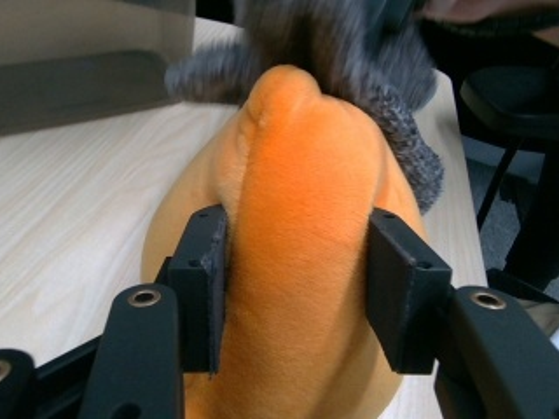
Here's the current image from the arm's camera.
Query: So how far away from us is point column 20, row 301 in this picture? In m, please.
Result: Point column 20, row 301 is at a depth of 0.198 m.
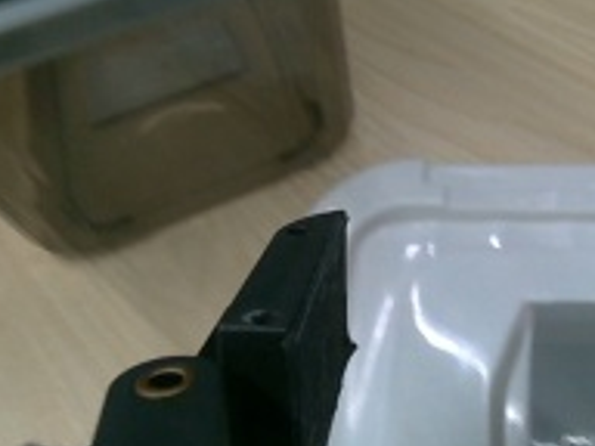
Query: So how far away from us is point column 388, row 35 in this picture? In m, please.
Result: Point column 388, row 35 is at a depth of 0.302 m.
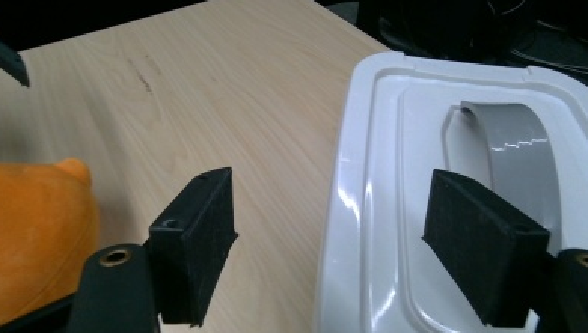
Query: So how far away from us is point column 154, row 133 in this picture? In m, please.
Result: Point column 154, row 133 is at a depth of 0.385 m.
